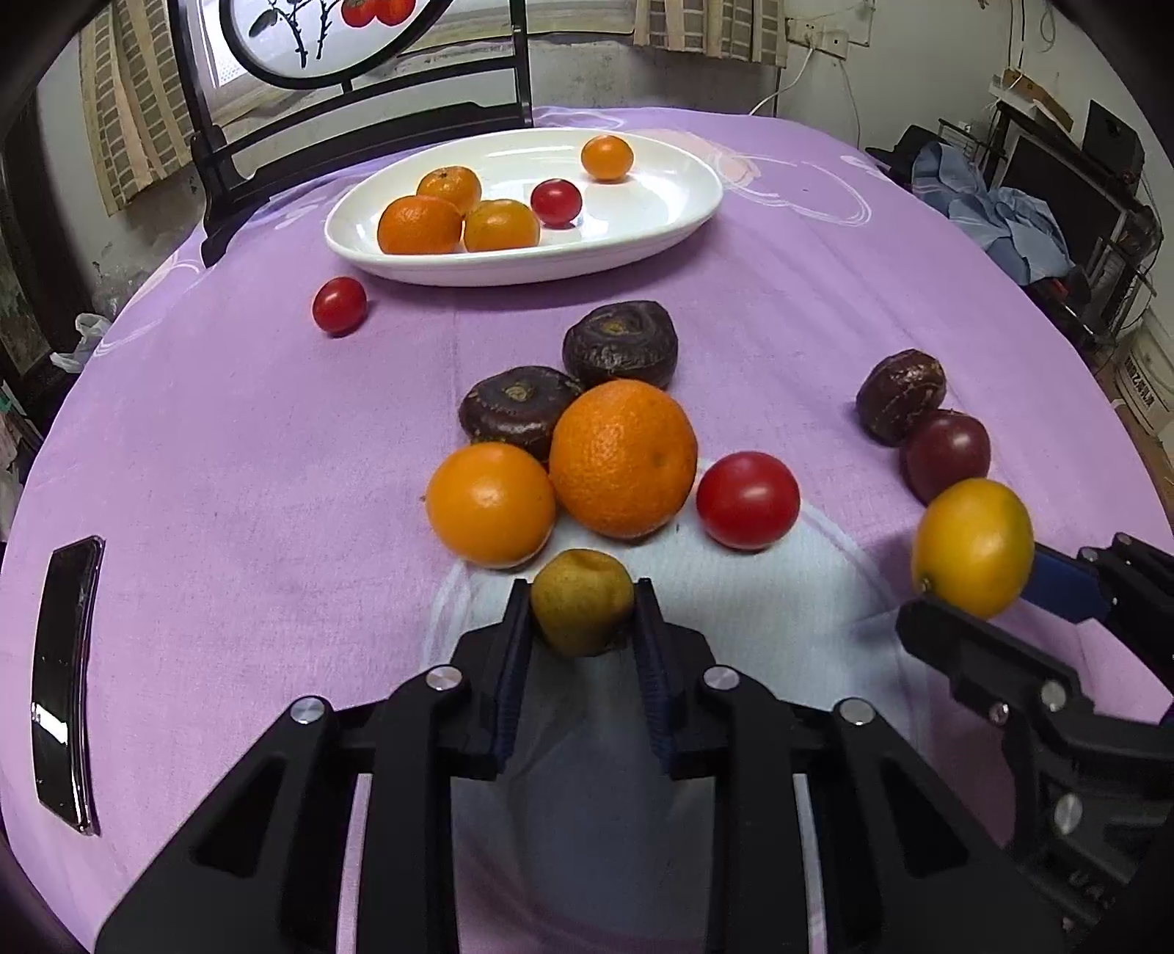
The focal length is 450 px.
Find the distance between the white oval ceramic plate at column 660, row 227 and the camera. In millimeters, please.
The depth of the white oval ceramic plate at column 660, row 227 is 182 millimeters.
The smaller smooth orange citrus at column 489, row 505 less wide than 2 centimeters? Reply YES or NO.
NO
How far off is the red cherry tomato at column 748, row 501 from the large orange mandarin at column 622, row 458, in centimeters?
The large orange mandarin at column 622, row 458 and the red cherry tomato at column 748, row 501 are 3.9 centimeters apart.
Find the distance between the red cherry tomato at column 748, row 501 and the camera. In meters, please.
The red cherry tomato at column 748, row 501 is at a depth of 0.120 meters.
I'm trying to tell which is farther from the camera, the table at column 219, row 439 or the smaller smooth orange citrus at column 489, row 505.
Looking at the table at column 219, row 439 and the smaller smooth orange citrus at column 489, row 505, the one further back is the table.
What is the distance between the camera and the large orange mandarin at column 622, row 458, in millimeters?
Looking through the camera, the large orange mandarin at column 622, row 458 is about 114 millimeters away.
